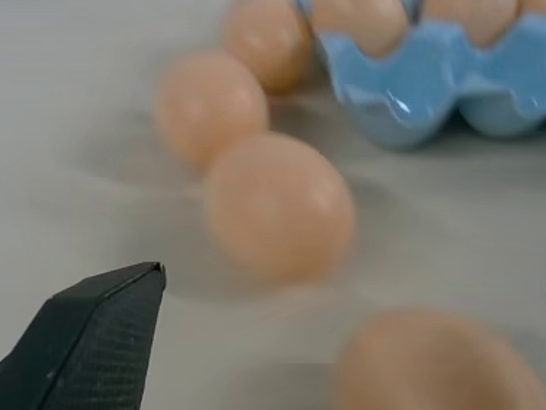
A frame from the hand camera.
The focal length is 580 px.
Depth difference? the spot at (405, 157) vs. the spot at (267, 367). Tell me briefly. The spot at (405, 157) is farther by 8.3 cm.
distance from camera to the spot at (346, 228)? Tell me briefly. It's roughly 15.6 cm from the lens.
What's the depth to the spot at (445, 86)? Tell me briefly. Approximately 22.0 cm.
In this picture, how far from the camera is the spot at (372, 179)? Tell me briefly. I'd estimate 21.3 cm.
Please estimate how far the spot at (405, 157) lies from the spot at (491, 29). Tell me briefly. About 7.0 cm apart.
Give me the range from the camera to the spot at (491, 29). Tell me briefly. It's roughly 24.1 cm from the lens.
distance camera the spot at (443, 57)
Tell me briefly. That's 22.6 cm.
